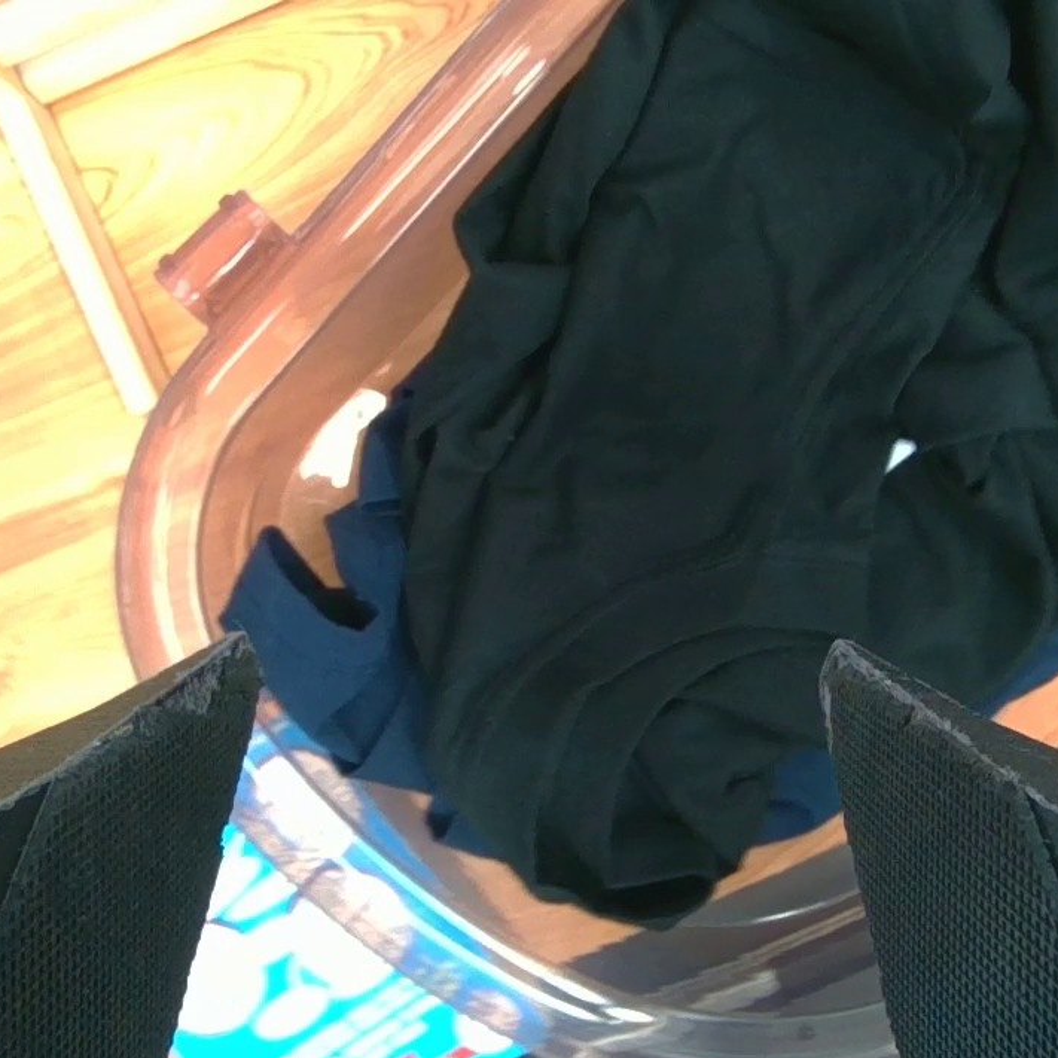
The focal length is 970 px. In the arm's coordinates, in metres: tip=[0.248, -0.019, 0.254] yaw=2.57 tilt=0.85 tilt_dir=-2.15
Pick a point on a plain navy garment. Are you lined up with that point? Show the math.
Plain navy garment: at (374, 704)
Going straight down, the gripper lands at: (542, 587)
Offset right in the image ≈ -0.058 m
Offset up in the image ≈ -0.041 m
Image right, in the arm's axes = (cos(yaw), sin(yaw)) = (cos(2.57), sin(2.57)) = (-0.841, 0.541)
Image up, in the arm's axes = (-sin(yaw), cos(yaw)) = (-0.541, -0.841)
Move = offset right × image right + offset up × image up = -0.058 × (-0.841, 0.541) + (-0.041) × (-0.541, -0.841) = (0.071, 0.003) m
Target = tip + move = (0.248, -0.019) + (0.071, 0.003) = (0.319, -0.016) m
Distance to move = √(0.071² + 0.003²) = 0.071 m
Lined up (within 0.02 m)? 0.071 ≥ 0.02, so no
